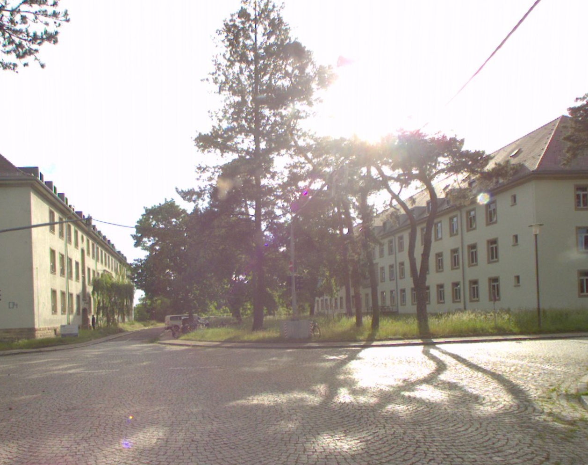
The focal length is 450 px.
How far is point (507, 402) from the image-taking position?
8.07 metres

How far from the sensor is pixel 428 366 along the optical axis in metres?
12.7

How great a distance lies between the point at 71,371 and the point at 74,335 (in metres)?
21.2

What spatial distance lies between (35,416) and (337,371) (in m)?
7.53

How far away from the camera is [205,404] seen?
290 inches

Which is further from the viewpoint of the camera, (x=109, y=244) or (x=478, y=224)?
(x=109, y=244)

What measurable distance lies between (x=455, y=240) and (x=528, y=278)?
433 inches

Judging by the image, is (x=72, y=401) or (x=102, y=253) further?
(x=102, y=253)

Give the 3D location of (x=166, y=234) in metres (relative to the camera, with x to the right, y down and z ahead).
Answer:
(-12.32, 0.11, 42.44)

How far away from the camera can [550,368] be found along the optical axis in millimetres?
12195

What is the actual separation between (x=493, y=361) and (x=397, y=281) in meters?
51.7

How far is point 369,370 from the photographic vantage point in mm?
11932

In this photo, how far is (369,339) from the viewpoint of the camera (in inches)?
888

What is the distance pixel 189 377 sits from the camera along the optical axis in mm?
10633

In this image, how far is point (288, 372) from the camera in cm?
1144

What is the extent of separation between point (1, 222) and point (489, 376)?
3338 centimetres

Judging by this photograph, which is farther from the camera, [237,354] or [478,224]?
[478,224]

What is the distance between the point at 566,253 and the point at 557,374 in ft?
111

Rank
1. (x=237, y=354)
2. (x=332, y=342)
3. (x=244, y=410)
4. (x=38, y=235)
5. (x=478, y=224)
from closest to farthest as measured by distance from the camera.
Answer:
(x=244, y=410) → (x=237, y=354) → (x=332, y=342) → (x=38, y=235) → (x=478, y=224)

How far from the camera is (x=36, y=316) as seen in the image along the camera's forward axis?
30897 millimetres

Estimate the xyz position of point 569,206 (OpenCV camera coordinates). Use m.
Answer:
(21.69, -1.66, 42.22)

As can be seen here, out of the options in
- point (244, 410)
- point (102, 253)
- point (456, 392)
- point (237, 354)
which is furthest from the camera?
point (102, 253)

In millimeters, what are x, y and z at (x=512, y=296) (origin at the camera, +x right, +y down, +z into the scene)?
(18659, 5871, 43565)
